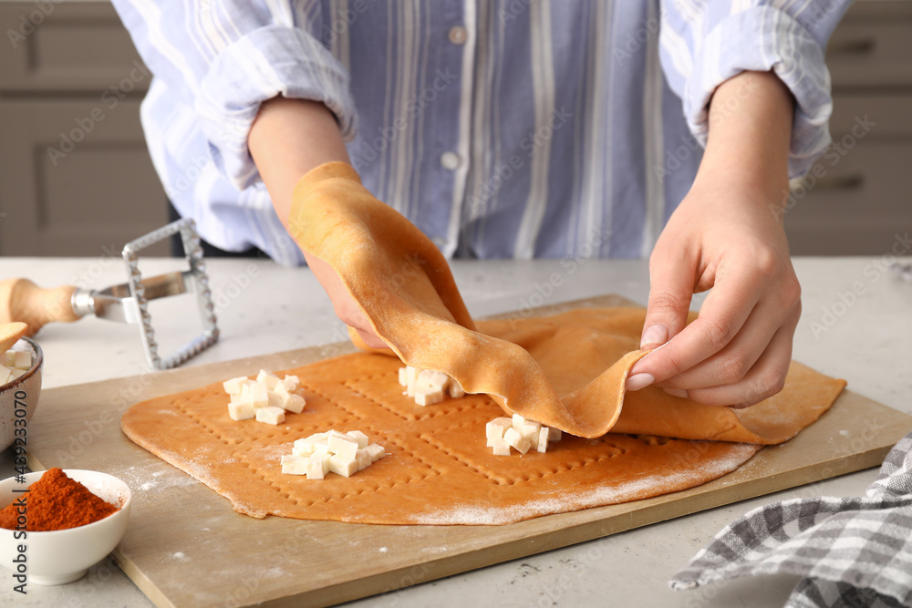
The width across the metal pastry cutter at pixel x=151, y=290 works out to 0.070 metres.
The camera is separated from the metal pastry cutter at pixel x=151, y=290 by 0.680 metres.
